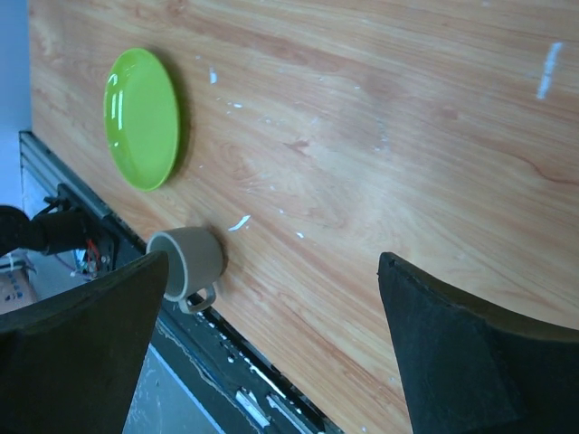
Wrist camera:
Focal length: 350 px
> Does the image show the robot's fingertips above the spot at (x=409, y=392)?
yes
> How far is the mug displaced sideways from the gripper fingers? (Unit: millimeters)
left by 78 millimetres
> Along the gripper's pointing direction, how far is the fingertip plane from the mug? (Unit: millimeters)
about 101 millimetres
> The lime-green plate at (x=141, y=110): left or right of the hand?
left
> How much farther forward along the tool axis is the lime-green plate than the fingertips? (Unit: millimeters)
about 263 millimetres
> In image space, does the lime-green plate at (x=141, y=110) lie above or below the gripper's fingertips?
above
